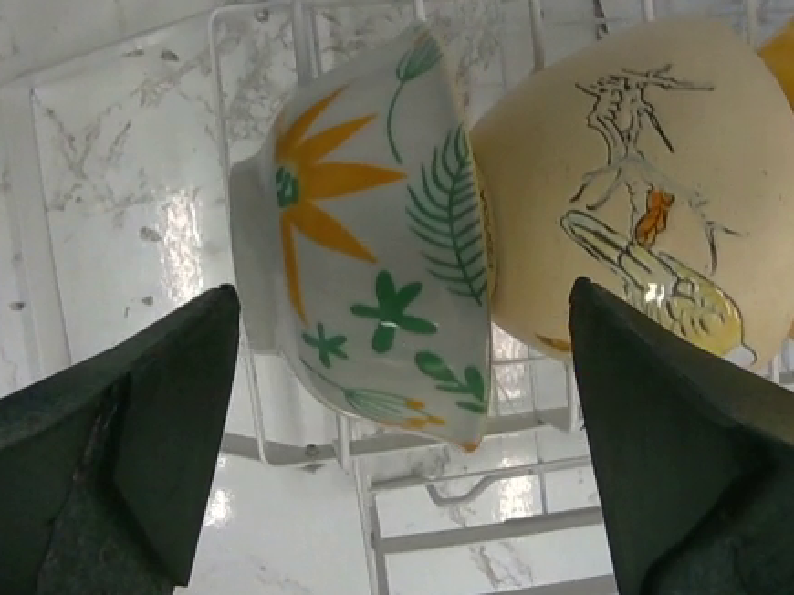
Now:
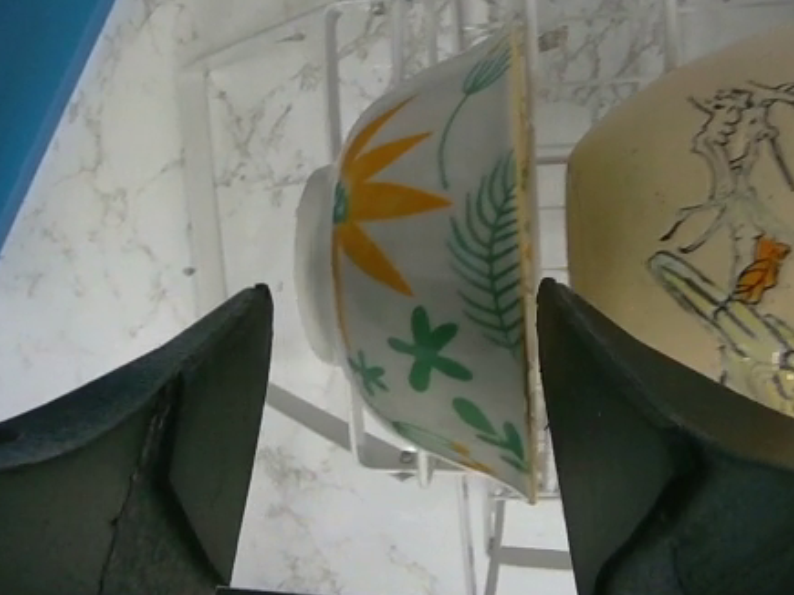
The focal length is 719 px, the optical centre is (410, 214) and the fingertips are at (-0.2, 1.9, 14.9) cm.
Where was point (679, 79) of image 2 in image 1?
[563, 70]
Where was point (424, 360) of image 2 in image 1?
[388, 321]
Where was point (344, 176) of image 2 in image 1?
[285, 161]
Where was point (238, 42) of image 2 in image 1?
[72, 57]
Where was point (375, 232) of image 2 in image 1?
[332, 208]
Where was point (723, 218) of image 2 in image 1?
[620, 177]
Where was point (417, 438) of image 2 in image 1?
[369, 405]
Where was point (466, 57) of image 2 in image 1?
[382, 52]
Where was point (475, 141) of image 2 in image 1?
[422, 119]
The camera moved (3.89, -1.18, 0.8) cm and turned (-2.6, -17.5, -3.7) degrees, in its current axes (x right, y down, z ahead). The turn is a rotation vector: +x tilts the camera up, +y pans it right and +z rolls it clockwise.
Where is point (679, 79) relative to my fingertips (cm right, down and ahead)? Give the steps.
Match in image 1: (563, 70)
Lens distortion: small
Corrected for the turn = (563, 70) rotated by (2.6, 17.5, 3.7) degrees = (832, 34)
Disparity in x = 832 − 679 = 153 px
Pixels from centre = 832 − 410 = 422 px
Depth = (focal length × move right − pixels from centre × move ahead) ÷ disparity = (719 × 3.89 − 422 × 0.8) ÷ 153 = (2796.91 − 337.6) ÷ 153 = 2459.31 ÷ 153 = 16.1 cm
Right of the camera = (x − centre x) × depth ÷ focal length = (679 − 410) × 16.1 ÷ 719 = 6.0 cm
Down from the camera = (y − centre y) × depth ÷ focal length = (79 − 214) × 16.1 ÷ 719 = -3.0 cm
Offset = (right, down, depth) − fingertips = (6.0, -3.0, 16.1) − (-0.2, 1.9, 14.9) = (6.2, -4.9, 1.2) cm
Between the fingers? no
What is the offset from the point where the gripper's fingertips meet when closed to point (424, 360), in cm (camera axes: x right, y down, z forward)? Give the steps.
Match in image 1: (388, 321)
Lens distortion: small
Corrected for the turn = (388, 321) rotated by (2.6, 17.5, 3.7) degrees = (606, 297)
Disparity in x = 606 − 424 = 182 px
Pixels from centre = 606 − 410 = 196 px
Depth = (focal length × move right − pixels from centre × move ahead) ÷ disparity = (719 × 3.89 − 196 × 0.8) ÷ 182 = (2796.91 − 156.8) ÷ 182 = 2640.11 ÷ 182 = 14.5 cm
Right of the camera = (x − centre x) × depth ÷ focal length = (424 − 410) × 14.5 ÷ 719 = 0.3 cm
Down from the camera = (y − centre y) × depth ÷ focal length = (360 − 214) × 14.5 ÷ 719 = 2.9 cm
Offset = (right, down, depth) − fingertips = (0.3, 2.9, 14.5) − (-0.2, 1.9, 14.9) = (0.5, 1.0, -0.4) cm
Between the fingers? yes
